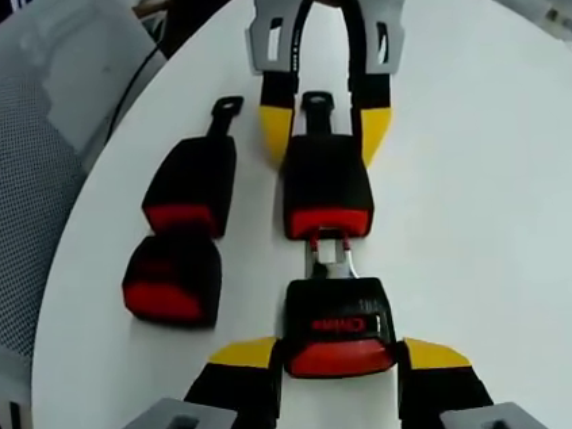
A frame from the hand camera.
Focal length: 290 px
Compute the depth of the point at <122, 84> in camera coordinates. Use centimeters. Approx. 31.6 centimeters.
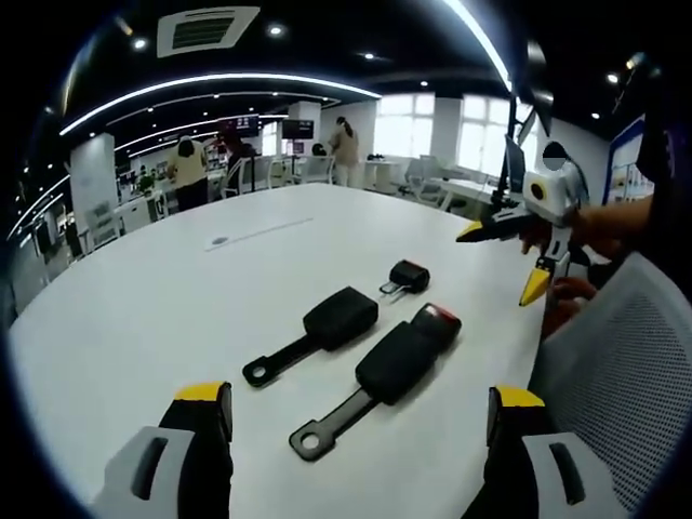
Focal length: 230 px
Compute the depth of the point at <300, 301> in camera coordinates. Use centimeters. Approx. 28.7 centimeters.
